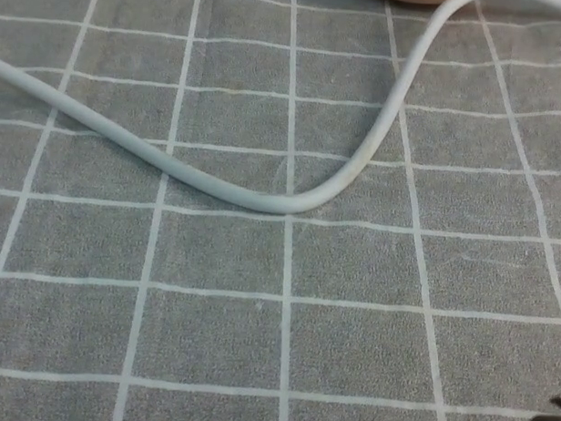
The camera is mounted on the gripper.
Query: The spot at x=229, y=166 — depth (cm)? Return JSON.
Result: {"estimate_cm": 32.3}
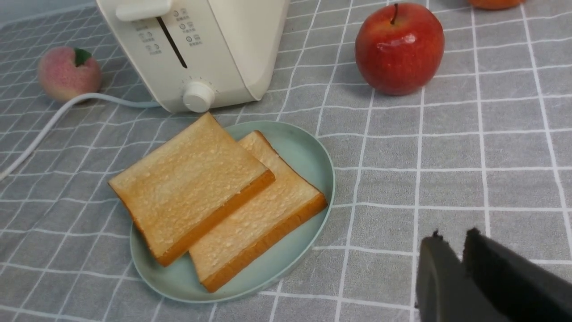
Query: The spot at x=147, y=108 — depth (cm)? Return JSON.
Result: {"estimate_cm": 51.9}
